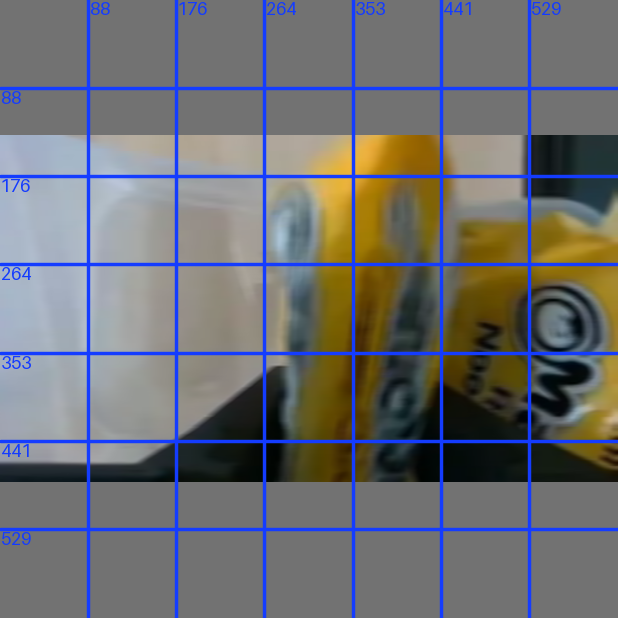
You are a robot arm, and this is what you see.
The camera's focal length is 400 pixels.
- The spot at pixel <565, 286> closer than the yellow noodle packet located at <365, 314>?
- nope
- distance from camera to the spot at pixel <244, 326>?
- 7.5 in
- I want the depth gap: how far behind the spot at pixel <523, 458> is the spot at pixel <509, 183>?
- 4.9 in
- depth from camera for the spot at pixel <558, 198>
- 7.3 in
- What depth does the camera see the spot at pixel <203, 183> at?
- 7.1 in
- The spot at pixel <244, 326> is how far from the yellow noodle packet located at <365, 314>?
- 5.2 in
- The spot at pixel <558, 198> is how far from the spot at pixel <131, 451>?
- 9.5 in
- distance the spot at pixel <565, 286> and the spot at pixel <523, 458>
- 1.9 in
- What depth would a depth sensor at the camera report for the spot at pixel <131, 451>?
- 7.9 in
